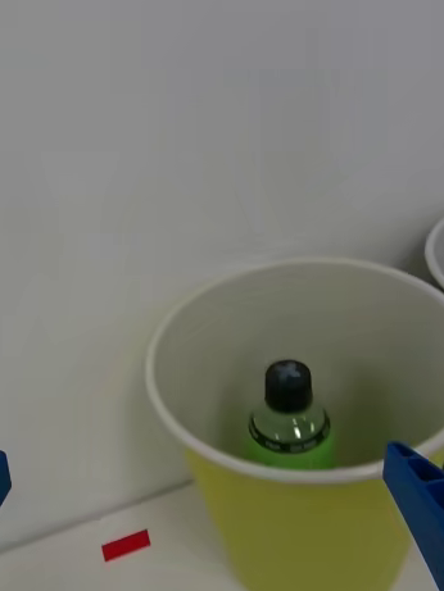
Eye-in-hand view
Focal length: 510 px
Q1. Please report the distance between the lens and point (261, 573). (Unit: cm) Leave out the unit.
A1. 36

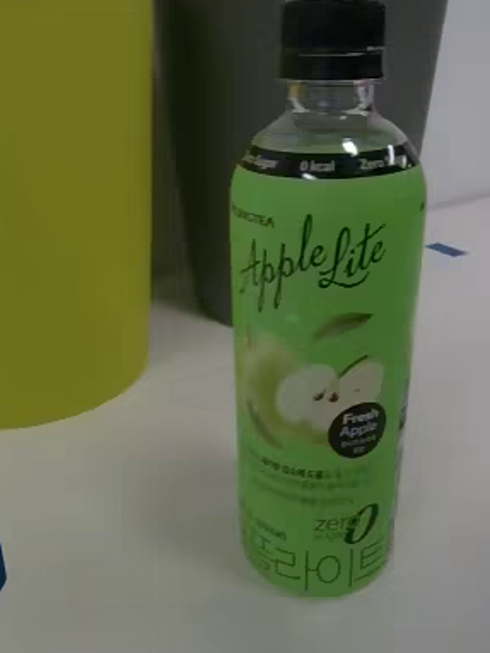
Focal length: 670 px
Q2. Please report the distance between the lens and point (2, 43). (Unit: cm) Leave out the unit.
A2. 29

